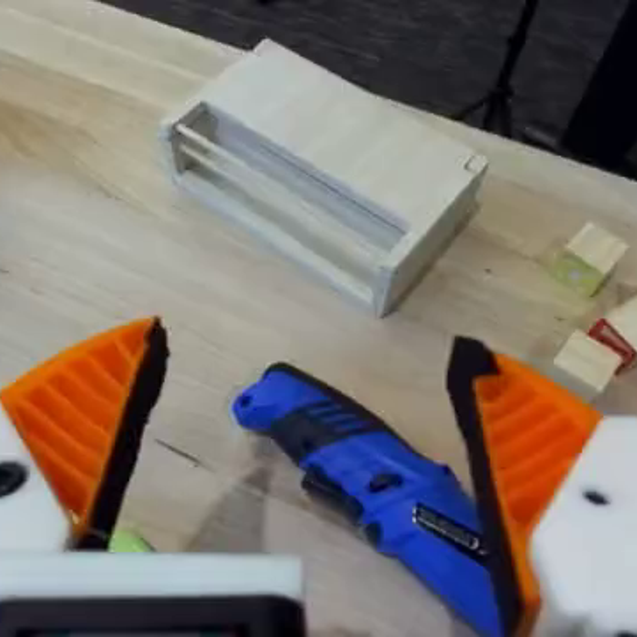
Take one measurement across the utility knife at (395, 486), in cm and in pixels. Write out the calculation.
True size ≈ 4.8 cm
Opposite edges: (359, 529), (422, 455)
Size in the image = √((422 - 359)² + (529 - 455)²) = 97 px
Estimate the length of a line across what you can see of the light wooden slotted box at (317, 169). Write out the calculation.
True size ≈ 12.1 cm
Opposite edges: (269, 245), (367, 93)
Size in the image = √((367 - 269)² + (245 - 93)²) = 181 px
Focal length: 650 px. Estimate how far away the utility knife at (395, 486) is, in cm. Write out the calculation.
Depth = focal length · true size / size in the image = 650 · 4.8 / 97 = 32.2 cm
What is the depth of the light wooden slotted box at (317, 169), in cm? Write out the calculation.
Depth = focal length · true size / size in the image = 650 · 12.1 / 181 = 43.5 cm
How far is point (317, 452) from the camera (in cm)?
33.0
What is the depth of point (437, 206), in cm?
38.7
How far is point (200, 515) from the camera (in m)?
0.347
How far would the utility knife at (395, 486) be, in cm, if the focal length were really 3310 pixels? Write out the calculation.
Depth = focal length · true size / size in the image = 3310 · 4.8 / 97 = 163.8 cm
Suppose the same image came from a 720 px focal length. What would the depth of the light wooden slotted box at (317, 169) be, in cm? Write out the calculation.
Depth = focal length · true size / size in the image = 720 · 12.1 / 181 = 48.1 cm
